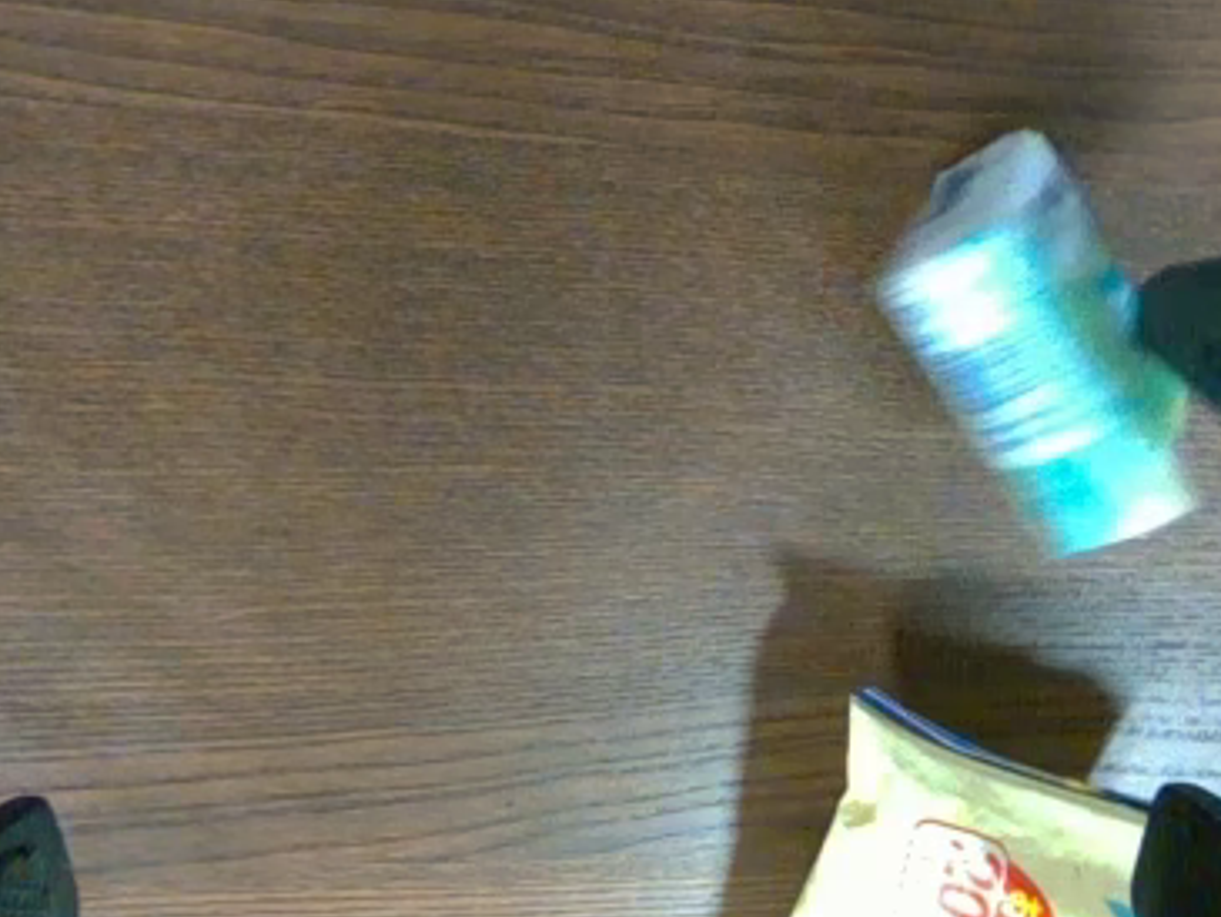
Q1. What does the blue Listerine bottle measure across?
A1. 4.2cm

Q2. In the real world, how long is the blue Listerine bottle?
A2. 8.8cm

